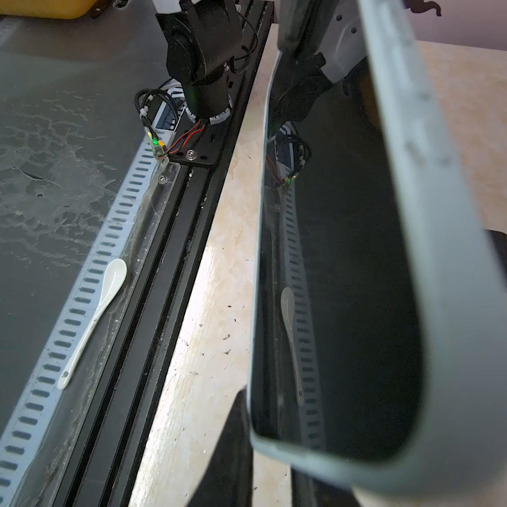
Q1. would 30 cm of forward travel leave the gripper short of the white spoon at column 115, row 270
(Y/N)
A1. N.

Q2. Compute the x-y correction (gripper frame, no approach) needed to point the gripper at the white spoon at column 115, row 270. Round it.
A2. Left by 17 cm / down by 8 cm.

